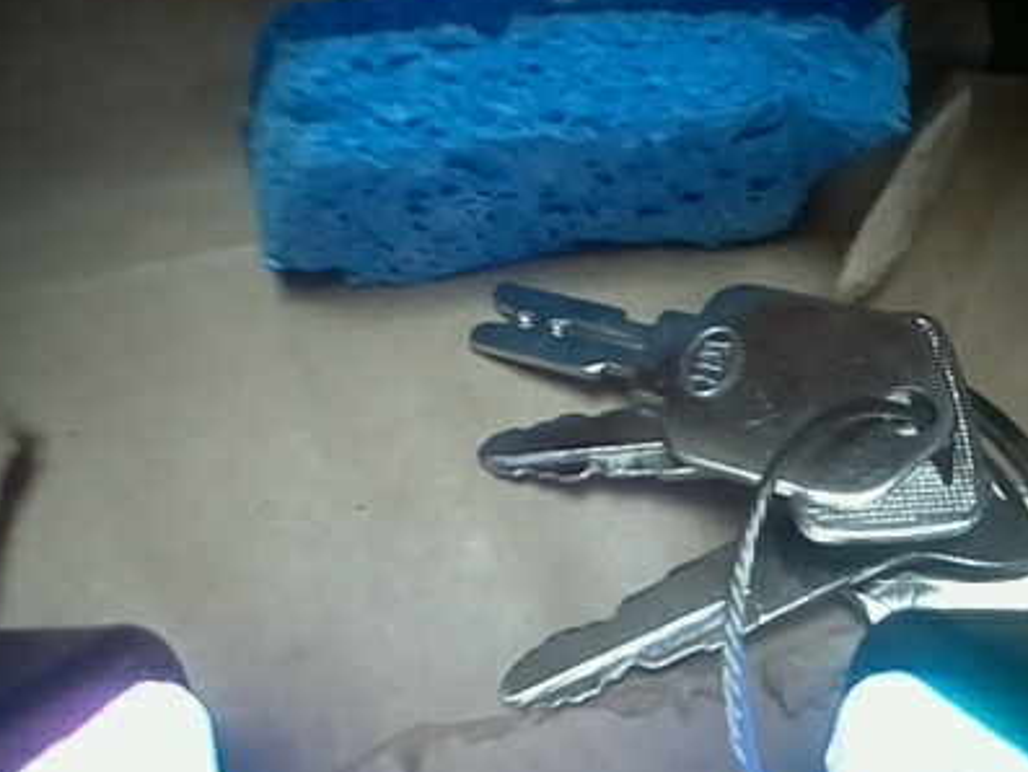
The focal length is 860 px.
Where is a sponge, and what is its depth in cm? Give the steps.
Pixel: (444, 130)
Edges: (248, 154), (906, 73)
Size in pixels = √((906 − 248)² + (154 − 73)²) = 663 px
Real size ≈ 7.1 cm
Depth = focal length × real size ÷ size in pixels = 860 × 7.1 ÷ 663 = 9.2 cm
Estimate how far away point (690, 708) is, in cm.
8.4
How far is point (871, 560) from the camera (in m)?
0.086
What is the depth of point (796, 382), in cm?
8.8
